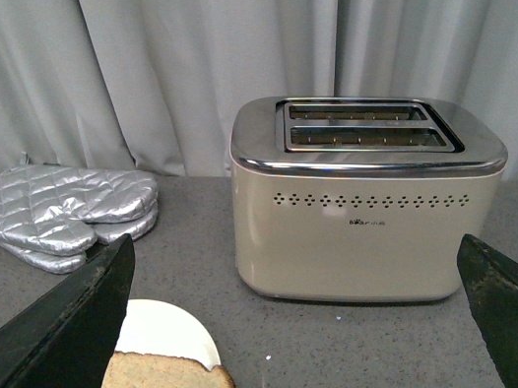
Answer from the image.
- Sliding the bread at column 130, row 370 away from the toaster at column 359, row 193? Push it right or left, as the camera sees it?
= left
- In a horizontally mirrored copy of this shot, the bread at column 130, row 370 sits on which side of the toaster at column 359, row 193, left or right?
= right
